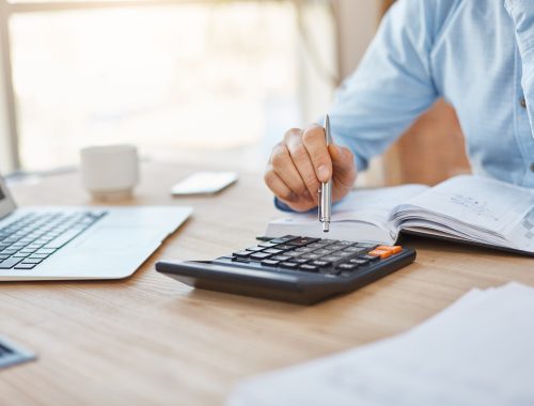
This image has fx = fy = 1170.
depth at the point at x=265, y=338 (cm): 93.5
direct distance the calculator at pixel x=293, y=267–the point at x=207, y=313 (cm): 8.6
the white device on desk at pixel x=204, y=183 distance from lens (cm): 155.7
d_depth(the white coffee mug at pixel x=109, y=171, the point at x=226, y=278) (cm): 47.2
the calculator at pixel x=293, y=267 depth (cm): 101.8
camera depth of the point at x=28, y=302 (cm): 105.5
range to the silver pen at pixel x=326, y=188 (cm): 116.7
